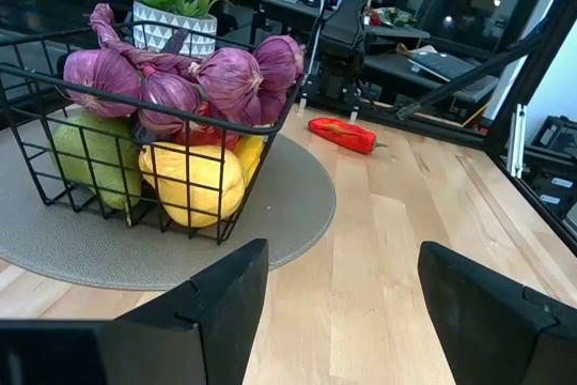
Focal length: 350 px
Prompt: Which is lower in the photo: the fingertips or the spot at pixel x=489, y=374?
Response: The spot at pixel x=489, y=374.

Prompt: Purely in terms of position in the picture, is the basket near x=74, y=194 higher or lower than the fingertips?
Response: Higher.

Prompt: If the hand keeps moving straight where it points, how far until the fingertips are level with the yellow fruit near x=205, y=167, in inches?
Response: Roughly 7.2 in.

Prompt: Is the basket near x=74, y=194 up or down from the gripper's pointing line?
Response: Down.

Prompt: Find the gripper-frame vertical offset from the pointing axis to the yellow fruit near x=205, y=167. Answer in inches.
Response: Down: 0.8 in.

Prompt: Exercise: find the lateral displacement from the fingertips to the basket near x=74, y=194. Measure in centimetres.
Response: Left: 24.0 cm.

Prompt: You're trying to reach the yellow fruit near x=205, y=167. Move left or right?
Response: Left.

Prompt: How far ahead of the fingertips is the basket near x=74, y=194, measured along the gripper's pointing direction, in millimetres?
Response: Roughly 211 mm.

